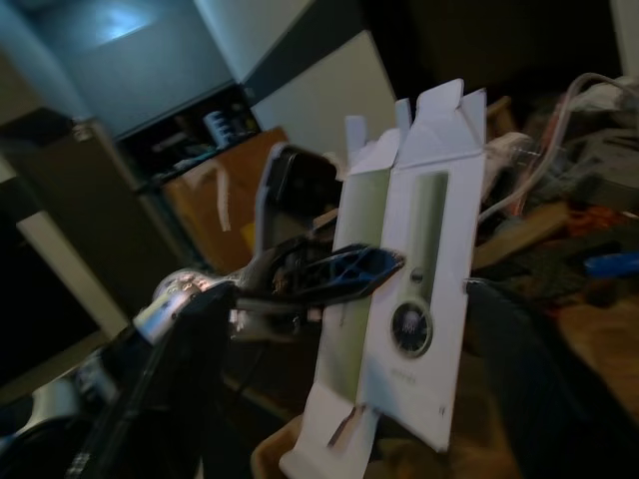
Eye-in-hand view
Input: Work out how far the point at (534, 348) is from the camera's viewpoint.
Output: I'd estimate 7.6 centimeters.
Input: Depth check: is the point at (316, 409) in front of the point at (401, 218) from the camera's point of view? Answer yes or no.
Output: no
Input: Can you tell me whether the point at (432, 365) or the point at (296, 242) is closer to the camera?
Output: The point at (432, 365) is nearer the lens.
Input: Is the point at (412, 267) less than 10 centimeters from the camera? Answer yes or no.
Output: no
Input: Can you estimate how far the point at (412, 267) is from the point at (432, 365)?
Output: The distance is about 4.4 centimeters.
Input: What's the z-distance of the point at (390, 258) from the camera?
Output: I'd say 19.8 centimeters.
